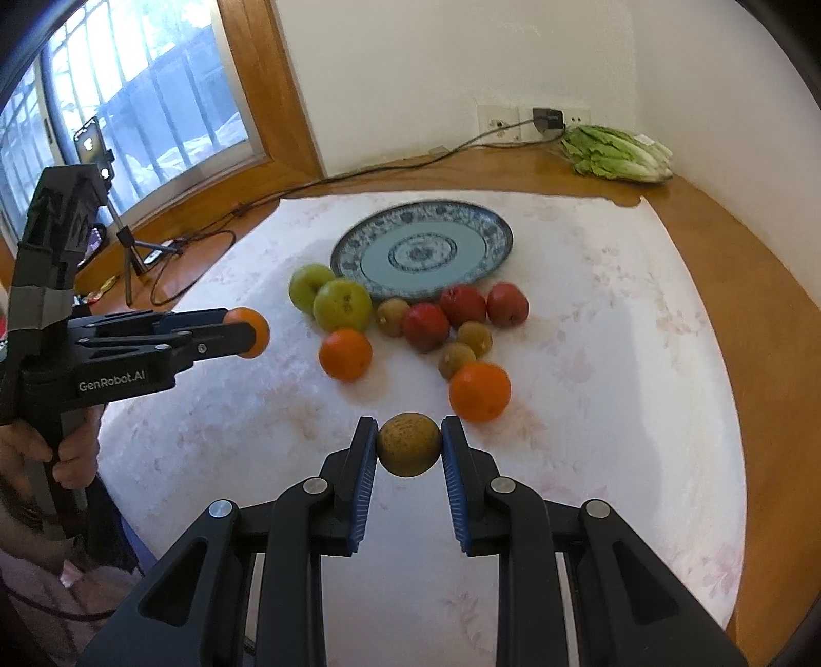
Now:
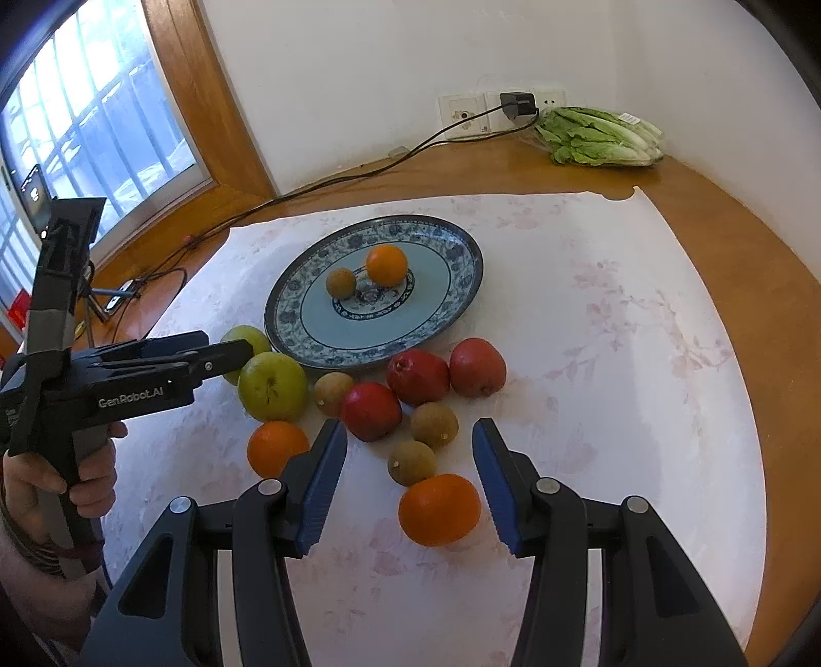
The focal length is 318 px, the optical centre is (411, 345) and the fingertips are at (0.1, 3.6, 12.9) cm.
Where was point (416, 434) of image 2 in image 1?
[463, 340]
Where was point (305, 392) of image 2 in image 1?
[369, 312]
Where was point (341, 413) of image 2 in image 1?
[403, 327]
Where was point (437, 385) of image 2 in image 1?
[478, 311]
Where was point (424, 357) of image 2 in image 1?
[469, 290]
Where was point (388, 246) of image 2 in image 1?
[434, 223]
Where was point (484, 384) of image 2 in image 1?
[512, 314]
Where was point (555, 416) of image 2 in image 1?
[564, 344]
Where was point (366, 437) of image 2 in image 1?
[422, 347]
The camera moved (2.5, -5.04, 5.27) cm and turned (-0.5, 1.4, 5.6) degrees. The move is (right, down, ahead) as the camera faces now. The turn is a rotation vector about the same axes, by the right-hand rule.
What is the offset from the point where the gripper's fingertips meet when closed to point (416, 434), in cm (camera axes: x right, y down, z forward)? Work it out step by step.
Match in image 1: (463, 340)
Lens distortion: small
With the camera's turn undone = (463, 340) rotated by (0.5, -1.4, -5.6) degrees = (454, 333)
Shift in y = 333 − 434 = -101 px
Pixels from centre = 333 − 345 = -12 px
Depth = (focal length × move down − pixels from centre × move ahead) ÷ shift = (318 × (-5.04) − (-12) × 5.27) ÷ (-101) = (-1602.72 − (-63.24)) ÷ (-101) = -1539.48 ÷ (-101) = 15.2 cm
Right of the camera ≈ 0.3 cm
Down from the camera ≈ 4.4 cm
Offset = (right, down, depth) − fingertips = (0.3, 4.4, 15.2) − (0.1, 3.6, 12.9) = (0.2, 0.8, 2.3) cm
Is that point where the fingertips would close? no
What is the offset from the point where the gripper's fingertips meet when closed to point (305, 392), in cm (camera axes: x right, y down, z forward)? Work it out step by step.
Match in image 1: (369, 312)
Lens distortion: small
With the camera's turn undone = (369, 312) rotated by (0.5, -1.4, -5.6) degrees = (358, 314)
Shift in y = 314 − 392 = -78 px
Pixels from centre = 314 − 345 = -31 px
Depth = (focal length × move down − pixels from centre × move ahead) ÷ shift = (318 × (-5.04) − (-31) × 5.27) ÷ (-78) = (-1602.72 − (-163.37)) ÷ (-78) = -1439.35 ÷ (-78) = 18.5 cm
Right of the camera ≈ -6.5 cm
Down from the camera ≈ 2.9 cm
Offset = (right, down, depth) − fingertips = (-6.5, 2.9, 18.5) − (0.1, 3.6, 12.9) = (-6.6, -0.7, 5.6) cm
Is that point where the fingertips would close? no
